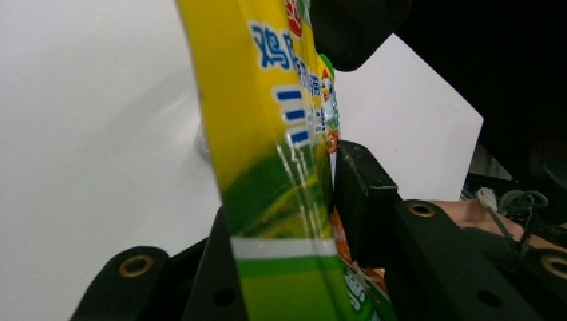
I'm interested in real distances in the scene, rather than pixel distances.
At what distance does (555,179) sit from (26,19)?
0.543 m

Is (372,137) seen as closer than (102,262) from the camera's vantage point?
No

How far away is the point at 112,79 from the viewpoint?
9.53 inches

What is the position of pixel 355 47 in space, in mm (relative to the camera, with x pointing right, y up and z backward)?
(50, 79, -201)

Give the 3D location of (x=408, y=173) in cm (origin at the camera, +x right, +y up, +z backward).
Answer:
(14.8, -1.5, -34.2)

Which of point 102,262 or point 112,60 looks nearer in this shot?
point 102,262

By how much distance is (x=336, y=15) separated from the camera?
19.1 cm

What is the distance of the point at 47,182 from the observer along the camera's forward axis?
0.643 feet

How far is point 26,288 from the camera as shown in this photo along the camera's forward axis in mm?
172

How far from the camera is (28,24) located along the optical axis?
23.2 centimetres

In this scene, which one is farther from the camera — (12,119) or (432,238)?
(12,119)

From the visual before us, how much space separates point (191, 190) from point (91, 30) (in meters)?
0.168

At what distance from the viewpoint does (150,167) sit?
22.7 cm

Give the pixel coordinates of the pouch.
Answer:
(268,100)

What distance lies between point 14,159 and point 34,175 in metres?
0.016

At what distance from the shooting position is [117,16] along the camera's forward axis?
0.871 ft

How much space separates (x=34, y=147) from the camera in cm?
20.1

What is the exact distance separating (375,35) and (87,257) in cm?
23.8
